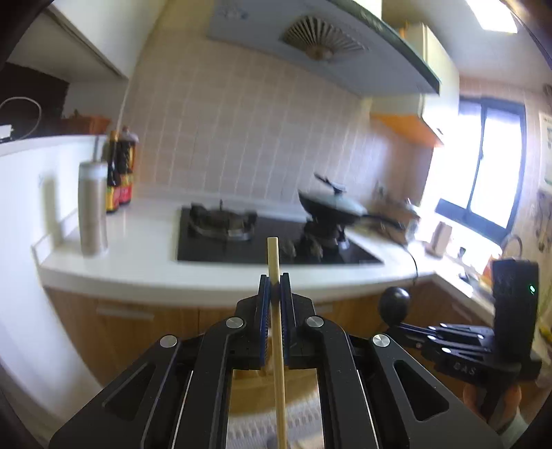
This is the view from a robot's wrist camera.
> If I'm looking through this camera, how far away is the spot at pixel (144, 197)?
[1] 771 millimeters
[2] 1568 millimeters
[1] 771 millimeters
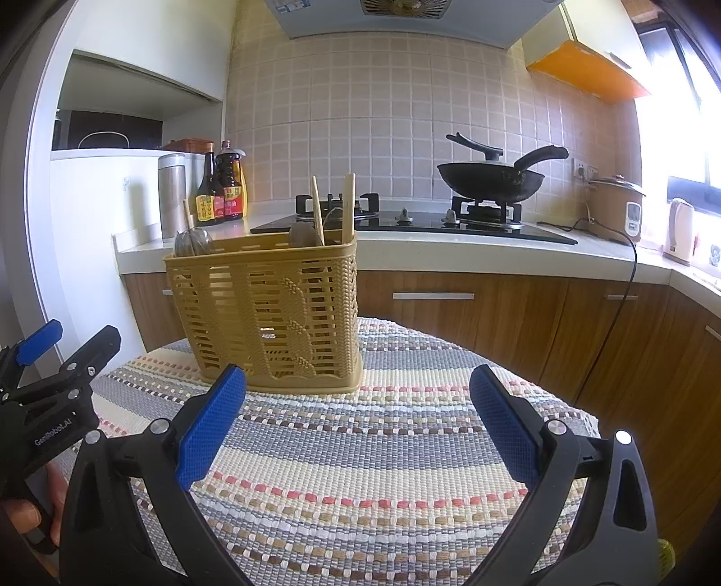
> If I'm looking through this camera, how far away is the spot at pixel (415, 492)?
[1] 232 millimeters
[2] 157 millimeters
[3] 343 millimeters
[2] 157 millimeters
